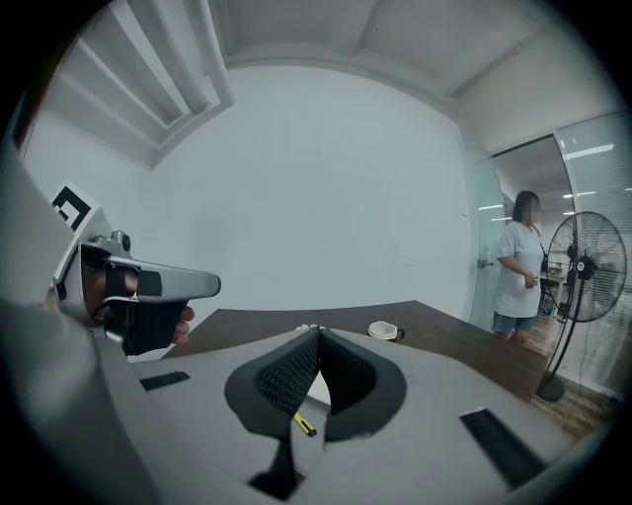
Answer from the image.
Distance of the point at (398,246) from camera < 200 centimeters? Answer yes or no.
yes
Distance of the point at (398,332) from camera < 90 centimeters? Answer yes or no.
yes
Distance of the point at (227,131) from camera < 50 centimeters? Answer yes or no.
no
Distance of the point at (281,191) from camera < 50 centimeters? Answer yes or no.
no
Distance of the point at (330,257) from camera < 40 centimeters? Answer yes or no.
no
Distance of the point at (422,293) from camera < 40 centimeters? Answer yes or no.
no
